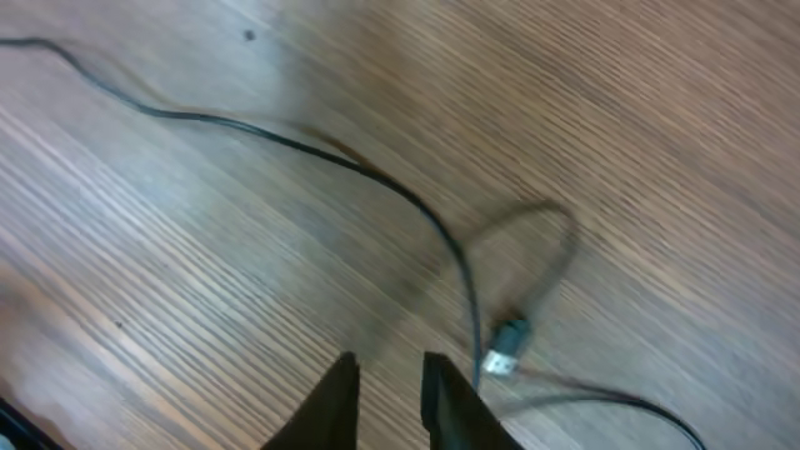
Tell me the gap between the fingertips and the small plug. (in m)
approx. 0.127 meters
